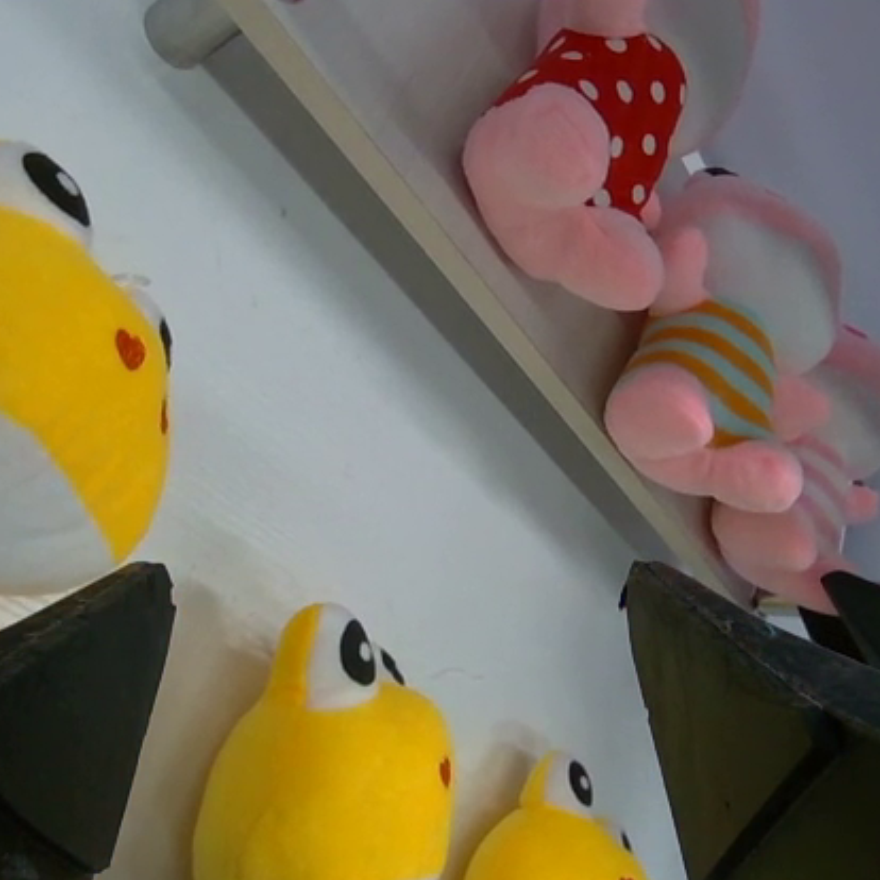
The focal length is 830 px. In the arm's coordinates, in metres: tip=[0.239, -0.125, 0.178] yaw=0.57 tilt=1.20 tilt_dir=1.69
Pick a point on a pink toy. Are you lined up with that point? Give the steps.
Pink toy: at (787, 551)
Spot straight below the gripper: (13, 581)
Error right in the picture ~ 0.349 m
Error up in the picture ~ 0.015 m
Picture right, in the arm's axes = (cos(yaw), sin(yaw)) = (cos(0.57), sin(0.57)) = (0.842, 0.540)
Picture up, in the arm's axes = (-sin(yaw), cos(yaw)) = (-0.540, 0.842)
Move = error right * picture right + error up * picture up = 0.349 * (0.842, 0.540) + 0.015 * (-0.540, 0.842) = (0.286, 0.201) m
New position = tip + move = (0.239, -0.125) + (0.286, 0.201) = (0.525, 0.076) m
Length of the move = sqrt(0.286**2 + 0.201**2) = 0.350 m
Lined up (within 0.02 m)? 0.350 >= 0.02, so no
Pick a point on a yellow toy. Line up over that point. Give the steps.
Yellow toy: at (328, 796)
Spot straight below the gripper: (13, 581)
Error right in the picture ~ 0.069 m
Error up in the picture ~ -0.066 m
Picture right, in the arm's axes = (cos(yaw), sin(yaw)) = (cos(0.57), sin(0.57)) = (0.842, 0.540)
Picture up, in the arm's axes = (-sin(yaw), cos(yaw)) = (-0.540, 0.842)
Move = error right * picture right + error up * picture up = 0.069 * (0.842, 0.540) + (-0.066) * (-0.540, 0.842) = (0.094, -0.018) m
New position = tip + move = (0.239, -0.125) + (0.094, -0.018) = (0.333, -0.143) m
Length of the move = sqrt(0.094**2 + (-0.018)**2) = 0.096 m
Lined up before the move (within 0.02 m)? 0.096 >= 0.02, so no
